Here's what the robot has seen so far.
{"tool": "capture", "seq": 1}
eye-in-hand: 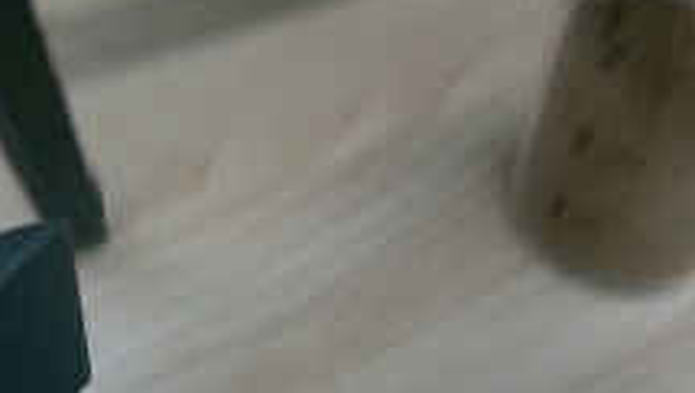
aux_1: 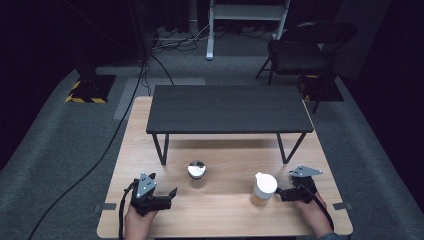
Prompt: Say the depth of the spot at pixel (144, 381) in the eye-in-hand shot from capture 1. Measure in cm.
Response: 21.3 centimeters

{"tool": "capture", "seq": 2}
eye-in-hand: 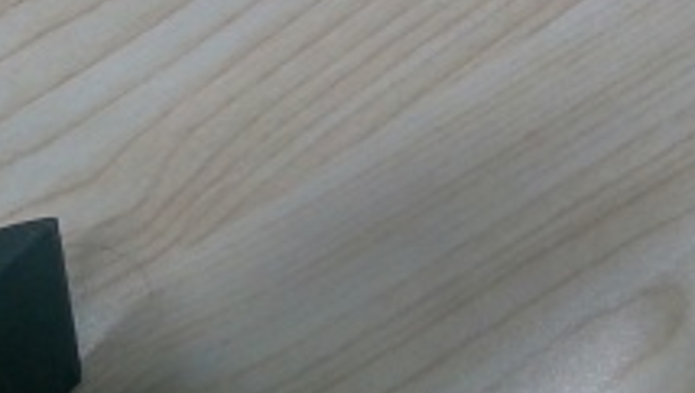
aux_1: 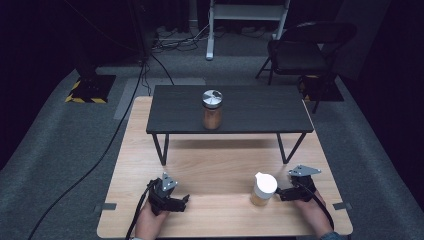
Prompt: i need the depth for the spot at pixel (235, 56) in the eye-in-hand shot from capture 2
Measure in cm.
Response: 12.0 centimeters

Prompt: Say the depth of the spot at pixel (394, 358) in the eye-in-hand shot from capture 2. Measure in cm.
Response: 9.5 centimeters

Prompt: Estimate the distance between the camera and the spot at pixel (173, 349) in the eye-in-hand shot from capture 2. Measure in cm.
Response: 9.5 centimeters

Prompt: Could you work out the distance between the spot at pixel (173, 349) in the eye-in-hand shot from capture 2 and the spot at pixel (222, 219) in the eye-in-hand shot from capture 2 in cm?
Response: 2.1 centimeters

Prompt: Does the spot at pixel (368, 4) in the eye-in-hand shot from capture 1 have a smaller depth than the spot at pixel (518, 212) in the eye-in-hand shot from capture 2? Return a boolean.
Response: False

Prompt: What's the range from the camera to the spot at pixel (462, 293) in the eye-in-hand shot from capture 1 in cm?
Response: 23.8 centimeters

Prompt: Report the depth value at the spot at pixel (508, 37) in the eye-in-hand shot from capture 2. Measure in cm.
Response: 12.3 centimeters

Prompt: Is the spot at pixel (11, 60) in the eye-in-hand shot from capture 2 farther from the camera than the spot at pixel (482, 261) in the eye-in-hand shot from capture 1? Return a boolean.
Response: False

